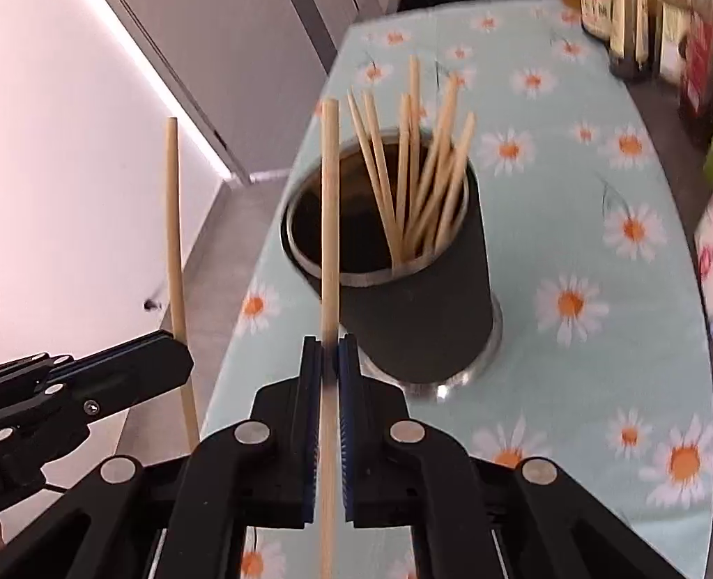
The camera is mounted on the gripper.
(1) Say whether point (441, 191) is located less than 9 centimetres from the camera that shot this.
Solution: No.
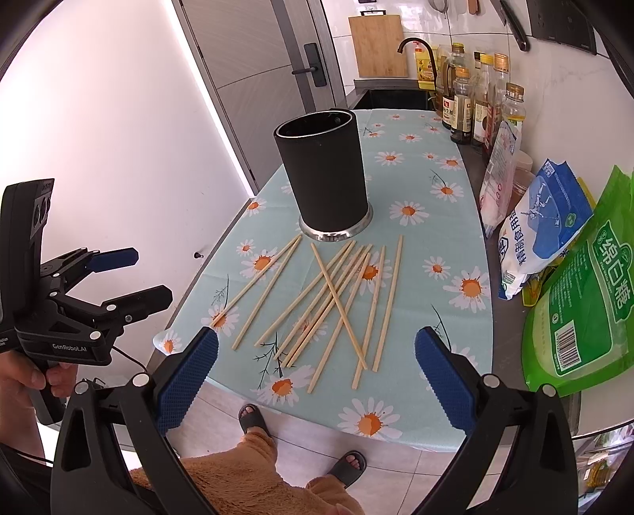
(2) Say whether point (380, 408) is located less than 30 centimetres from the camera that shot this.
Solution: Yes.
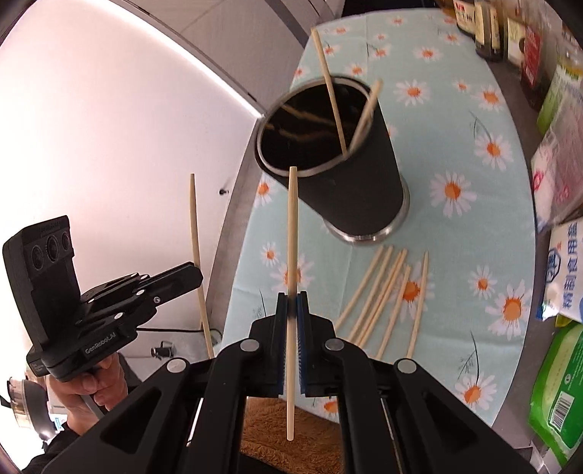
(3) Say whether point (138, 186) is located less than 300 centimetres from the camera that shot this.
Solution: Yes.
